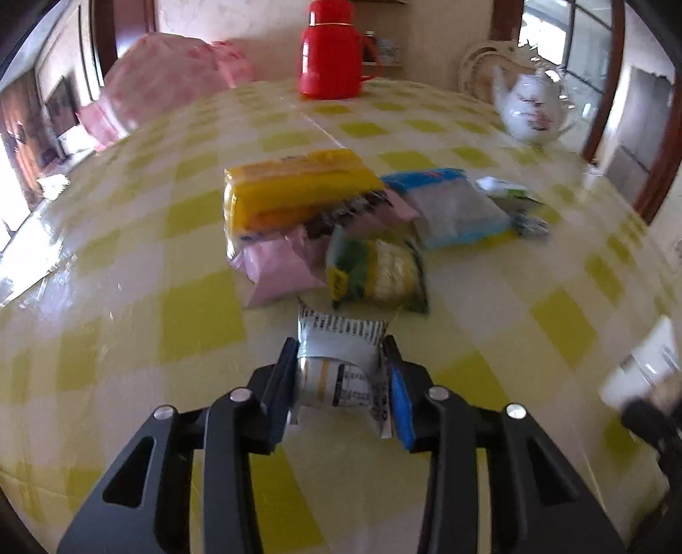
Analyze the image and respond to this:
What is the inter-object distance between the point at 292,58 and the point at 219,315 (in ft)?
3.922

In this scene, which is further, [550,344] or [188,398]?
[550,344]

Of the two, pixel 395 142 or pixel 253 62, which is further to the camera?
pixel 253 62

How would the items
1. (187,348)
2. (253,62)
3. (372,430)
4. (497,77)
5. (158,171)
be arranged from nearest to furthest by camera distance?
1. (372,430)
2. (187,348)
3. (158,171)
4. (497,77)
5. (253,62)

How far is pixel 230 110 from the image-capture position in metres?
0.428

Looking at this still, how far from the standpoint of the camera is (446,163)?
0.268m

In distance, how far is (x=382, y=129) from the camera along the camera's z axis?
32.6cm

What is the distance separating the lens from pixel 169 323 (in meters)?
0.134

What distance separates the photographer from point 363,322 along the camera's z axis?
110mm

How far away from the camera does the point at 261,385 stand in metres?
0.082

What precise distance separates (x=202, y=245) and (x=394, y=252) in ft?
0.447

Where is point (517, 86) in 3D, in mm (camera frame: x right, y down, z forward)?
(337, -365, 319)

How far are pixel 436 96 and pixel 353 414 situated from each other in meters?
0.726

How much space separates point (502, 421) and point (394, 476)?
0.059m

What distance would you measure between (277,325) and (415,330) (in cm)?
7.4

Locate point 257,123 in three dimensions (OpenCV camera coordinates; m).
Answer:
(-0.132, -0.243, 0.353)

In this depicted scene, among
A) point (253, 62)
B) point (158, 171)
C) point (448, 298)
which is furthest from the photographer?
point (253, 62)

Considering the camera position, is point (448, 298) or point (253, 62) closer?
point (448, 298)

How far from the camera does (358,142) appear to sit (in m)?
0.293

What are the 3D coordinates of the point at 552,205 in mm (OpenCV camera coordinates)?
(255, -87, 235)

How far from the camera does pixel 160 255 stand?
0.555 ft

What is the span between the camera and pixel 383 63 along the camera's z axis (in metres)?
0.905

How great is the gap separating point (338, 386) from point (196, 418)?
5.3 cm
